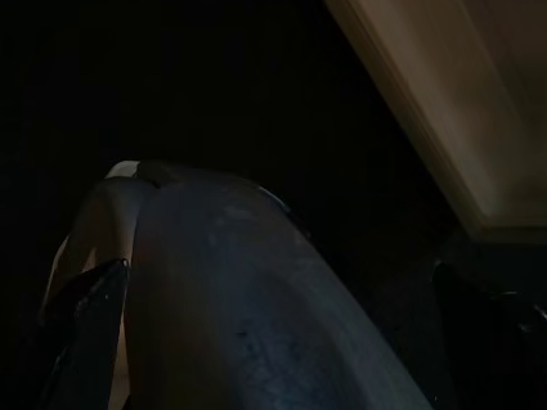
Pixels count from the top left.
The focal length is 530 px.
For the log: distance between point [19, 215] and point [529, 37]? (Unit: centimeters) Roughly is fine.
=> 50 centimeters
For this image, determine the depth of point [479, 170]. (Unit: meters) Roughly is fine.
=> 0.65 meters
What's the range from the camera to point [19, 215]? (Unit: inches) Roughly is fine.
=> 18 inches
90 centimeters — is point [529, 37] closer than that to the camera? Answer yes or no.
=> yes
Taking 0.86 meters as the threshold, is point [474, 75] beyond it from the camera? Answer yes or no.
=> no
